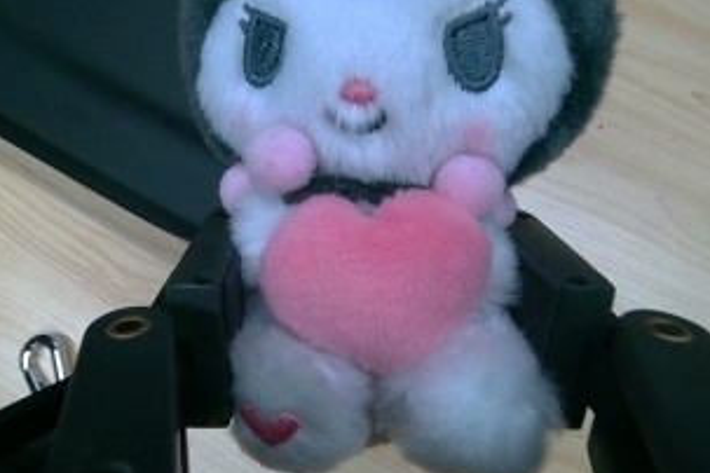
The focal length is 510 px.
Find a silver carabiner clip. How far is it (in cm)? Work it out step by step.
Location: (45, 340)
Edges: (21, 370), (64, 351)
Apparent size = √((64 − 21)² + (370 − 351)²) = 47 px
Real size ≈ 2.4 cm
Distance from the camera = focal length × real size ÷ apparent size = 510 × 2.4 ÷ 47 = 26.0 cm
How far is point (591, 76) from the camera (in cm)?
7.8
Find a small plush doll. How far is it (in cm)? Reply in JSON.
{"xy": [397, 62], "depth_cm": 7.3}
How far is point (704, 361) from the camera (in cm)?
6.2
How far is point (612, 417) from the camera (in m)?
0.068
